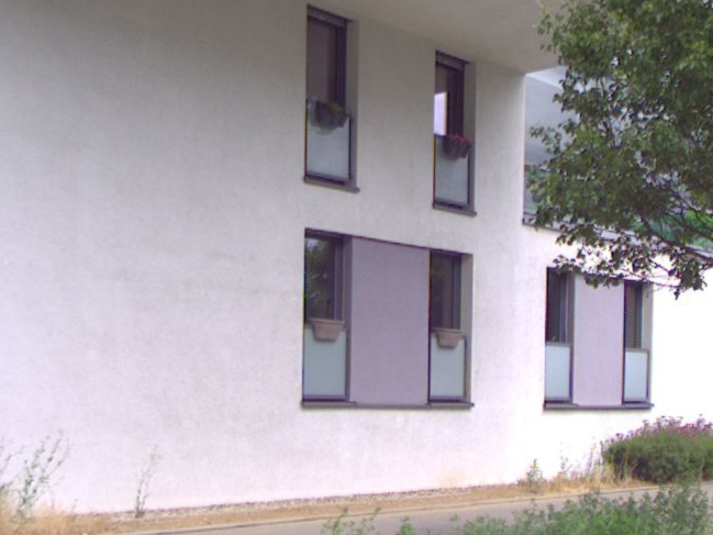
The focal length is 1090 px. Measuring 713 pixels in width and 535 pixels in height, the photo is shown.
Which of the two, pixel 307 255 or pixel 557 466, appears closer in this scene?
pixel 307 255

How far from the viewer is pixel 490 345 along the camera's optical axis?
17.1 metres

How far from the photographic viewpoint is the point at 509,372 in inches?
683

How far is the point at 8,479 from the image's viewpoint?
10960 mm

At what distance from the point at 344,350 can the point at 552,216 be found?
19.9 ft

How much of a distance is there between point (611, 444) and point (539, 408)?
1.57m

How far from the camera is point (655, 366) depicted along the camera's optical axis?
67.9 ft

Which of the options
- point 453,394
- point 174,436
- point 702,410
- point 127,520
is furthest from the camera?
point 702,410

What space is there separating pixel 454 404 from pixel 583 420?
11.8 ft

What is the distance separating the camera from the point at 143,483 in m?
12.3

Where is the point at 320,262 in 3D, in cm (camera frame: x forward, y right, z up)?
(1648, -55, 7)

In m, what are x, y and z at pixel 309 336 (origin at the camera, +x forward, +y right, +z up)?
(14.39, -0.63, -0.88)

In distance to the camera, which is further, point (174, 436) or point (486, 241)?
point (486, 241)

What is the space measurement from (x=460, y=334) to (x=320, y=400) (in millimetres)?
2863

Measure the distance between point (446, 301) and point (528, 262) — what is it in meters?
1.68

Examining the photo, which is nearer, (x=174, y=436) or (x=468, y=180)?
(x=174, y=436)

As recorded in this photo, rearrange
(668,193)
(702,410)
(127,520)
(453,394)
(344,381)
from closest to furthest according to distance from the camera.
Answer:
(668,193) → (127,520) → (344,381) → (453,394) → (702,410)

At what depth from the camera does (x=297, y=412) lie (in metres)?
14.1

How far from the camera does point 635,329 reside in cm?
2102

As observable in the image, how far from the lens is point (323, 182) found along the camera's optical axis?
14.7m

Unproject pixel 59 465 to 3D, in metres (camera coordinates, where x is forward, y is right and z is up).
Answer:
(11.59, -3.22, -2.05)

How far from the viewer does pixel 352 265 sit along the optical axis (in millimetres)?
15121

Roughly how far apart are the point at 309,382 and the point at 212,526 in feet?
11.8
